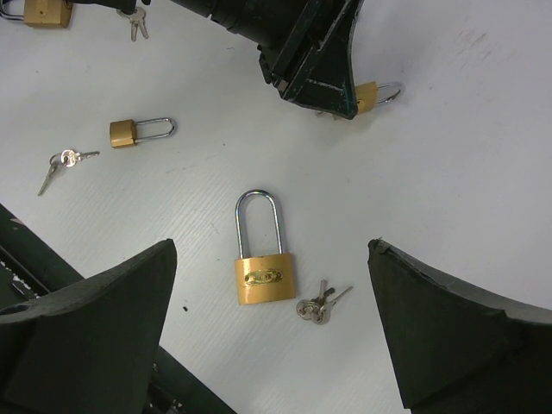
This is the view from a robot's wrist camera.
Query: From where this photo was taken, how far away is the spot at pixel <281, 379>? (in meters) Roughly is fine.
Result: 0.33
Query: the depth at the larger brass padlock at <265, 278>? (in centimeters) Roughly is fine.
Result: 33
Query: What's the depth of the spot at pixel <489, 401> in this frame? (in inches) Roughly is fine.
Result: 3
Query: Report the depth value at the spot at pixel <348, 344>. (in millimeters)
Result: 325
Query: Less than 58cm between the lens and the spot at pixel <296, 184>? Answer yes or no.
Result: Yes
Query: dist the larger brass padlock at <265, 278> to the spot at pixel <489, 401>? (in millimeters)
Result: 265
